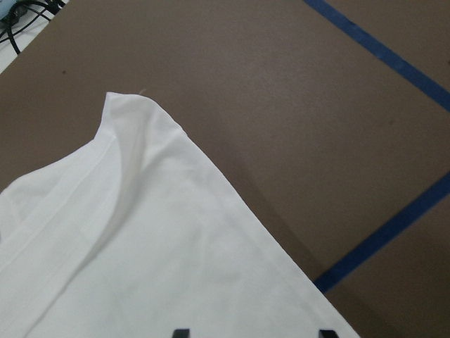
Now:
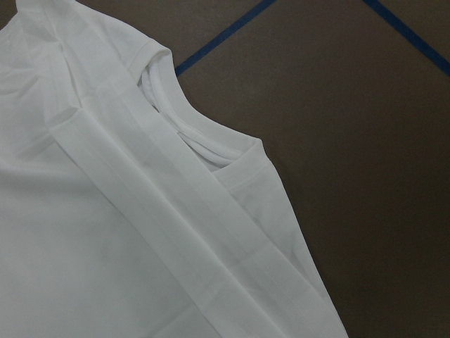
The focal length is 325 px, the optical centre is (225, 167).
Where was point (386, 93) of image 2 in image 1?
out of view
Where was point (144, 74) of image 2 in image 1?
out of view
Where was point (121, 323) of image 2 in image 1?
out of view
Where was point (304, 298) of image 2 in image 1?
out of view
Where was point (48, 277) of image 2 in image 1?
out of view
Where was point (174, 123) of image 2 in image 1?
out of view
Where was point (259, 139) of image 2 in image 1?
out of view
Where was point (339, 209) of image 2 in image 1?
out of view
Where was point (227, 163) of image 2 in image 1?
out of view
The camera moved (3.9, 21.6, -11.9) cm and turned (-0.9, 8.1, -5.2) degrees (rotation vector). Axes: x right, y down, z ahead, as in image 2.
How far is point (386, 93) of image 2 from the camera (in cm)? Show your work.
Match in image 1: out of view, so can't triangulate
Estimated depth: about 28.8 cm
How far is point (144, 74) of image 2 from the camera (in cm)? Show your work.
Match in image 1: out of view, so can't triangulate
Estimated depth: about 33.0 cm
